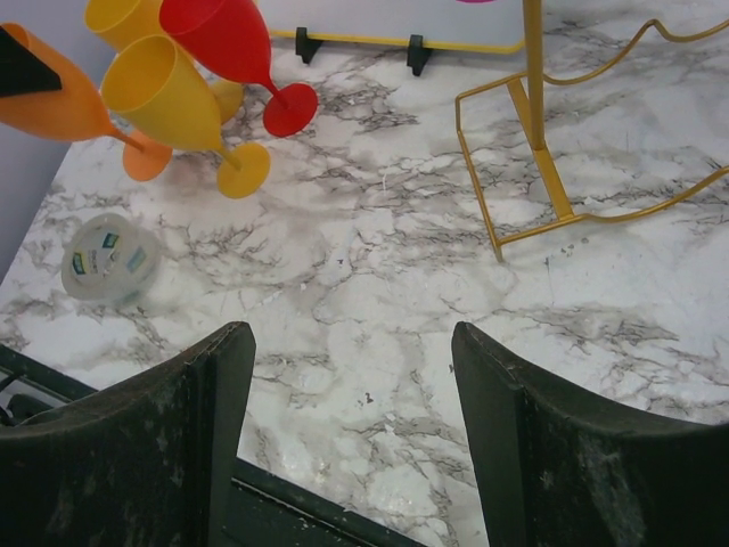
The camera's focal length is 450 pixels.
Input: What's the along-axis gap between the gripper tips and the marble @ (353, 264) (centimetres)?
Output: 21.6 cm
